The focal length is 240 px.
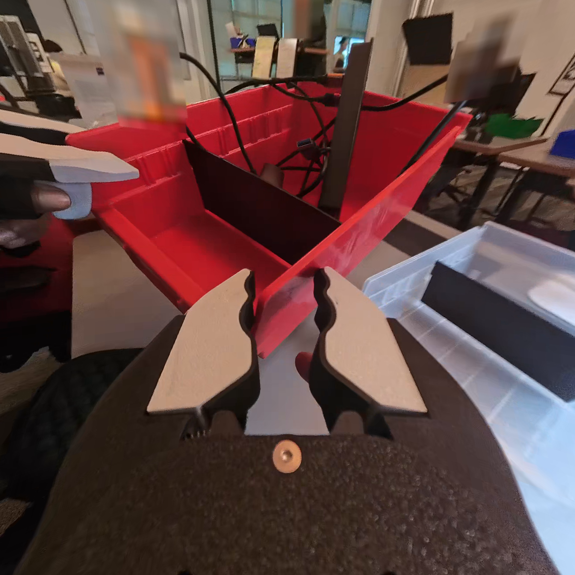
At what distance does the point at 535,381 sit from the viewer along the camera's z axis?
0.949ft

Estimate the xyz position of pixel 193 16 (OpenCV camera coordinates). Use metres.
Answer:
(-1.919, -5.567, 4.947)

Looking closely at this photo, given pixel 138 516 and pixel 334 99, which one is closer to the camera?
pixel 138 516

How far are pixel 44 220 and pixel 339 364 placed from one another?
29.2 centimetres

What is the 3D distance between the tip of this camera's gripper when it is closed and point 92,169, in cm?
16.7

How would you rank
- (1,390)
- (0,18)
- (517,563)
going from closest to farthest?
(517,563)
(1,390)
(0,18)

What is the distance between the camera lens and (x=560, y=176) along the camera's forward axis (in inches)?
46.32

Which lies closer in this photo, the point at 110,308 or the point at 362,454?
the point at 362,454

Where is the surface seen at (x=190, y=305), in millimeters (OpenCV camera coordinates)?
(-56, 10, 139)

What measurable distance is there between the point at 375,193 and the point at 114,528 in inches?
13.92

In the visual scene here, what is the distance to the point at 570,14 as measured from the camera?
103.77 inches

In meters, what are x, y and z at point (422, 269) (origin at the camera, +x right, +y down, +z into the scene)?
(0.181, -0.024, 0.322)

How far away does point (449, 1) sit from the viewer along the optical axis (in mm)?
3421

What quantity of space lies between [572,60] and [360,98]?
2.97m

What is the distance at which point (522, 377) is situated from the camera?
0.961ft

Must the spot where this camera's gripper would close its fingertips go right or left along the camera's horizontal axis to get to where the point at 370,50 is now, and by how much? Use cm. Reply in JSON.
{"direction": "right", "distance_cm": 6.5}

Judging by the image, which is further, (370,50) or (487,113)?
(487,113)

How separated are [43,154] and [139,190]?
6.8cm

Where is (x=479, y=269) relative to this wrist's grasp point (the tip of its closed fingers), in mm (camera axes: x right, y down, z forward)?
(326, -22, 264)

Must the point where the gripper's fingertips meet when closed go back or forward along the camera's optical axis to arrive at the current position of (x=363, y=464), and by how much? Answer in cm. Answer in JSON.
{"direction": "back", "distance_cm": 9.6}

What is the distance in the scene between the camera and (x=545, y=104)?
7.443ft

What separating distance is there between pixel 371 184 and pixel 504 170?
442.1 centimetres

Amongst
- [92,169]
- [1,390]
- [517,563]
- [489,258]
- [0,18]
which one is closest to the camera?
[517,563]

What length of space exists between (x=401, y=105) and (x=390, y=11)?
18.089 feet

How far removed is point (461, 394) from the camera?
66 millimetres

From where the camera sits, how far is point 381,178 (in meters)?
0.31

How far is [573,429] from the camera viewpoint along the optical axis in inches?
9.84
